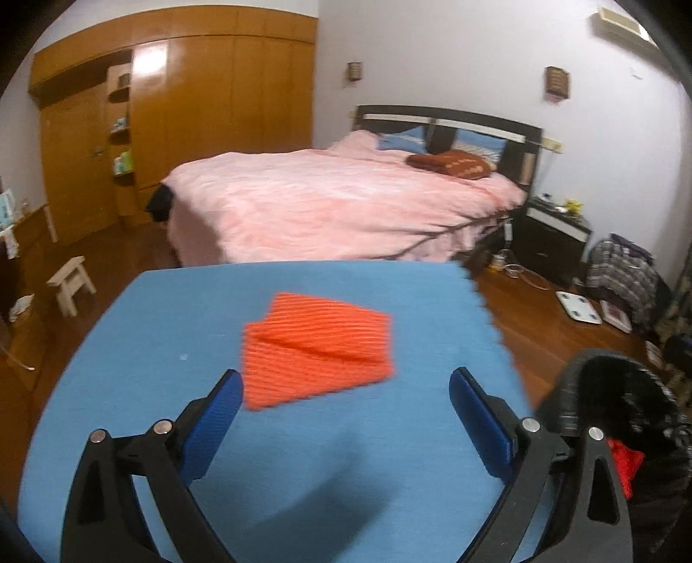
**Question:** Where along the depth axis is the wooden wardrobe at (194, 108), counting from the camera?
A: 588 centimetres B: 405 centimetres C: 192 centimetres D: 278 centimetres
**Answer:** C

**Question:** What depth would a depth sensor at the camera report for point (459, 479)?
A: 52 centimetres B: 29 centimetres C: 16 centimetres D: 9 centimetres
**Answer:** C

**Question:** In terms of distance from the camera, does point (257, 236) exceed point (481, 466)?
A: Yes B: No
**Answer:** A

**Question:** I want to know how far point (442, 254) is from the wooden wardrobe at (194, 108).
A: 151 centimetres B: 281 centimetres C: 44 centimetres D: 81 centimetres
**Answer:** B

